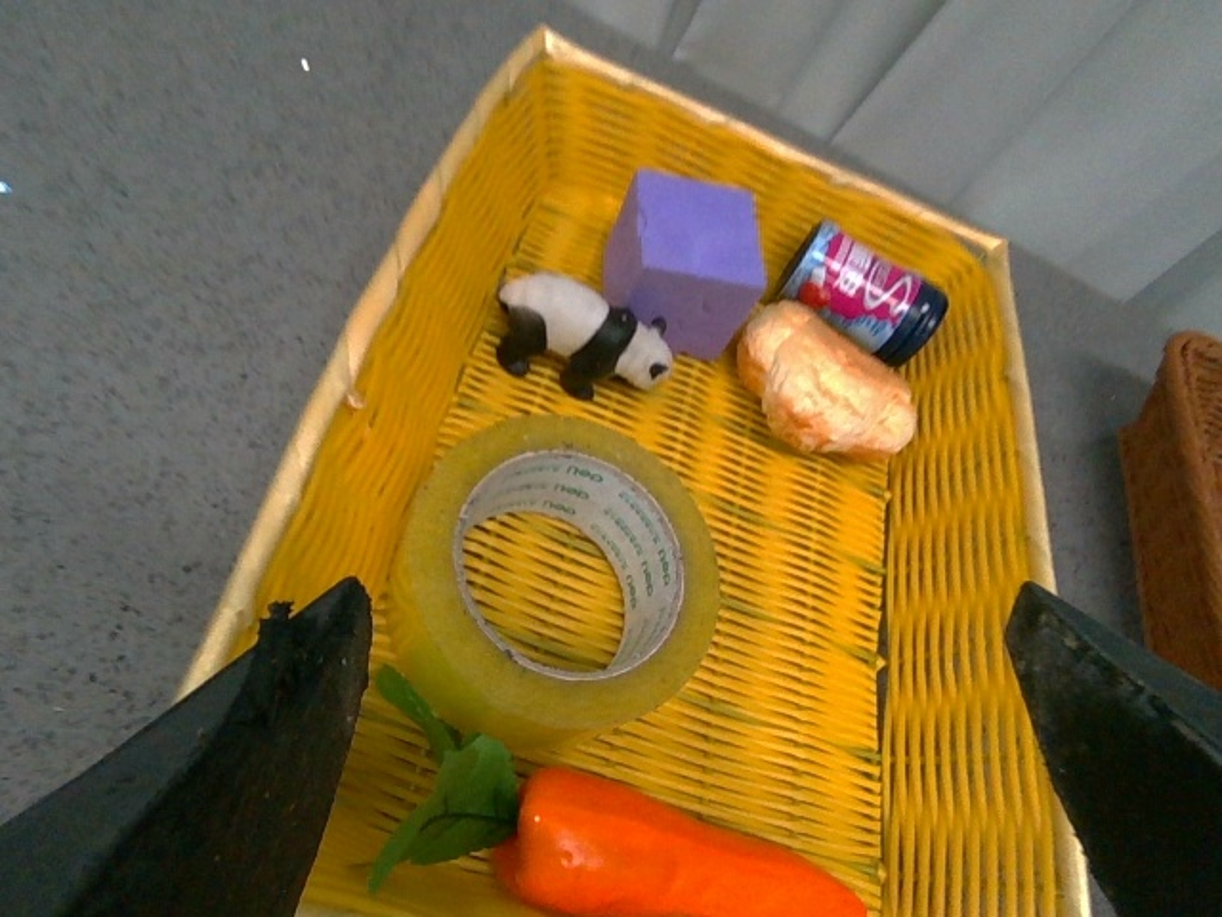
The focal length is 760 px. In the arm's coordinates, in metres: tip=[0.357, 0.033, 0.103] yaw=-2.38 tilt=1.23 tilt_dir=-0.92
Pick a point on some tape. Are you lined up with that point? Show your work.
Tape: pixel (566, 469)
Spot straight below the gripper: (461, 875)
Offset right in the image ~ 0.014 m
Offset up in the image ~ 0.125 m
Image right, in the arm's axes = (cos(yaw), sin(yaw)) = (cos(-2.38), sin(-2.38)) = (-0.724, -0.690)
Image up, in the arm's axes = (-sin(yaw), cos(yaw)) = (0.690, -0.724)
Move = offset right * image right + offset up * image up = 0.014 * (-0.724, -0.690) + 0.125 * (0.690, -0.724) = (0.076, -0.100) m
Goal = tip + move = (0.357, 0.033) + (0.076, -0.100) = (0.433, -0.067) m
Length of the move = sqrt(0.076**2 + (-0.100)**2) = 0.126 m
Lined up (within 0.02 m)? 0.126 >= 0.02, so no
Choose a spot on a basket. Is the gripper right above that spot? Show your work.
Basket: pixel (927, 807)
Spot straight below the gripper: (461, 875)
Offset right in the image ~ 0.175 m
Offset up in the image ~ 0.035 m
Image right, in the arm's axes = (cos(yaw), sin(yaw)) = (cos(-2.38), sin(-2.38)) = (-0.724, -0.690)
Image up, in the arm's axes = (-sin(yaw), cos(yaw)) = (0.690, -0.724)
Move = offset right * image right + offset up * image up = 0.175 * (-0.724, -0.690) + 0.035 * (0.690, -0.724) = (-0.103, -0.146) m
Goal = tip + move = (0.357, 0.033) + (-0.103, -0.146) = (0.254, -0.113) m
Length of the move = sqrt((-0.103)**2 + (-0.146)**2) = 0.179 m
Lined up (within 0.02 m)? 0.179 >= 0.02, so no
